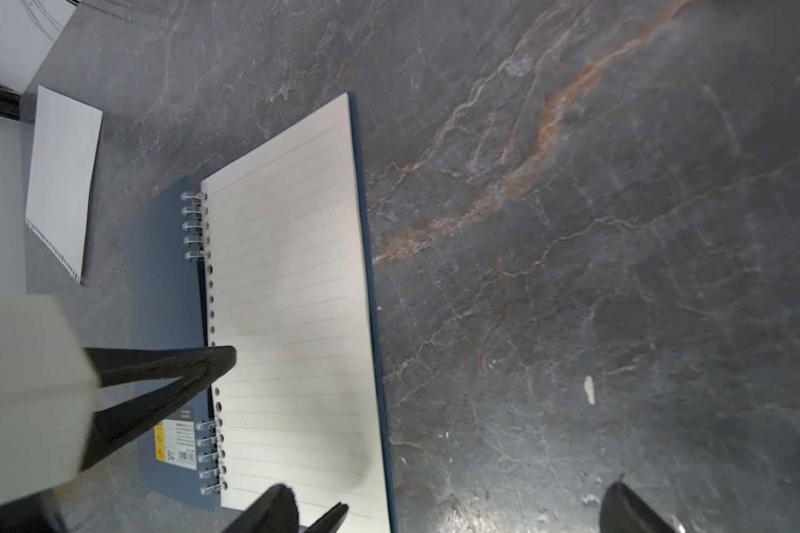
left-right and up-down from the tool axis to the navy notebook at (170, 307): Left by 0.223 m / down by 0.050 m
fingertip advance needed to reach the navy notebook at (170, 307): 0.189 m
